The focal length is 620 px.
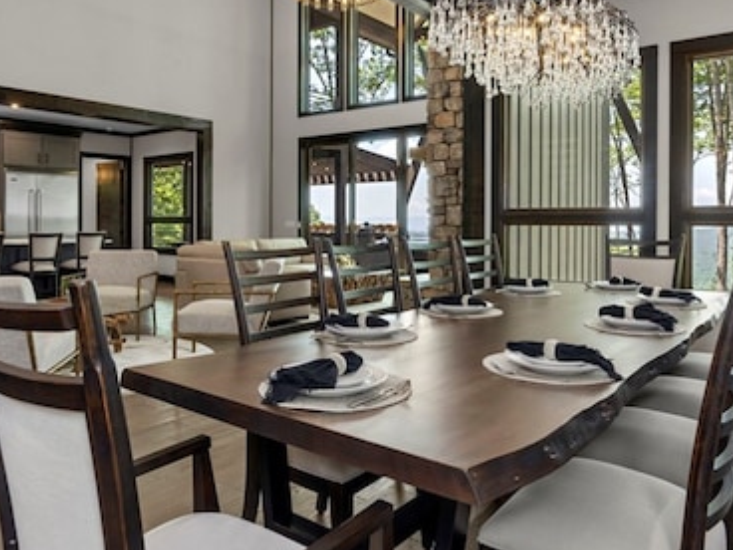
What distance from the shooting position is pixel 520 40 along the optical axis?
9.72ft

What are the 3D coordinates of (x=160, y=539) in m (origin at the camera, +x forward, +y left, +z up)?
(1.25, 0.40, -0.51)

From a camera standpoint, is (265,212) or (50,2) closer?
(50,2)

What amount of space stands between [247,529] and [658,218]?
399 centimetres

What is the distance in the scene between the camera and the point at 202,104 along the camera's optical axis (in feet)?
26.6

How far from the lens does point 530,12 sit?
9.54ft

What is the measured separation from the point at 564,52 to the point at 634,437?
6.46 ft

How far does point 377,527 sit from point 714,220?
4035 mm

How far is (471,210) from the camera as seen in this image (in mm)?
5283

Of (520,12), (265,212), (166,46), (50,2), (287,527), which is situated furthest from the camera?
(265,212)

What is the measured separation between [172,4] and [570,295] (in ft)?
22.2

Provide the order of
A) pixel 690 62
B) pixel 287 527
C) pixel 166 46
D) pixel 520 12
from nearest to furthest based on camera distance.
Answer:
pixel 287 527
pixel 520 12
pixel 690 62
pixel 166 46

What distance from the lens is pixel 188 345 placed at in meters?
5.19

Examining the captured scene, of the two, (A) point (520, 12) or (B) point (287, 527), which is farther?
(A) point (520, 12)

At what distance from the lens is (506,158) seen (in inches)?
204

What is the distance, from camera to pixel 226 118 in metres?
8.45

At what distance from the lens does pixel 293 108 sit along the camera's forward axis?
28.7 feet

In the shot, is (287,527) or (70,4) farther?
(70,4)

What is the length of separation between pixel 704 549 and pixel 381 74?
7.41m

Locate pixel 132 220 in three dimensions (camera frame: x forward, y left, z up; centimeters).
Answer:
(1068, 402, 97)

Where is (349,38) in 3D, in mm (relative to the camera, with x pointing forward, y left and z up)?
(8184, 228, 3209)

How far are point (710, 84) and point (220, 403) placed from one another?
431cm

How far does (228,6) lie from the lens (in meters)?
8.29
